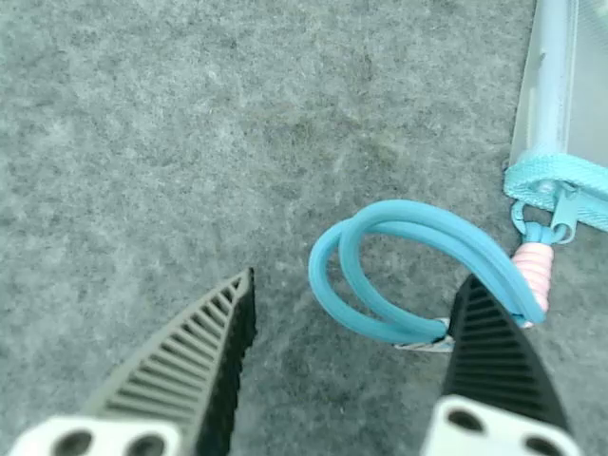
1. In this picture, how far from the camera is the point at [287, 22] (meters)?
about 0.175 meters
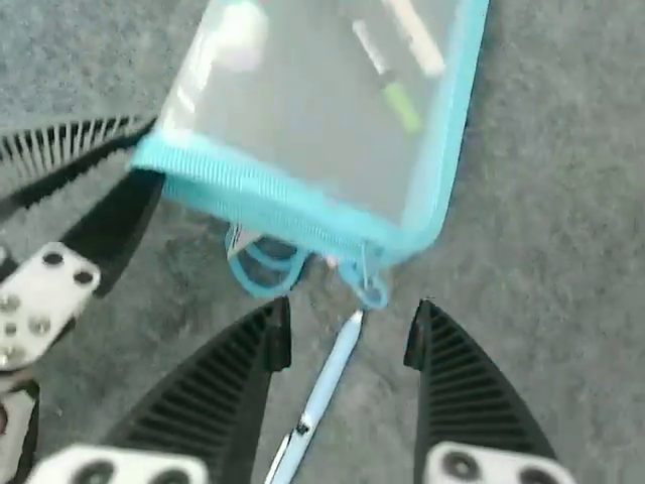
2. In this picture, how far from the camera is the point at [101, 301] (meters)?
about 0.258 meters
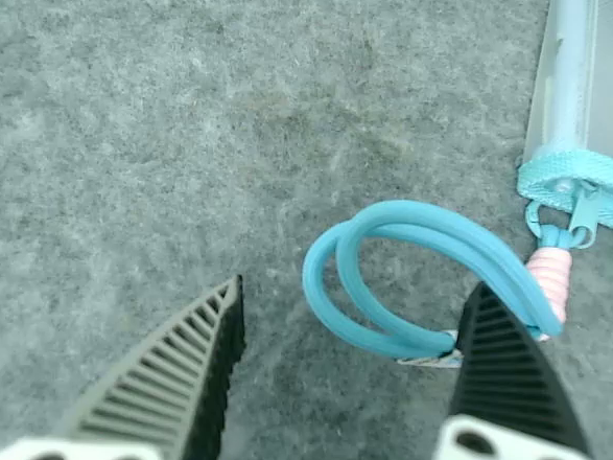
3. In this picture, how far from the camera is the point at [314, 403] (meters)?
about 0.137 meters
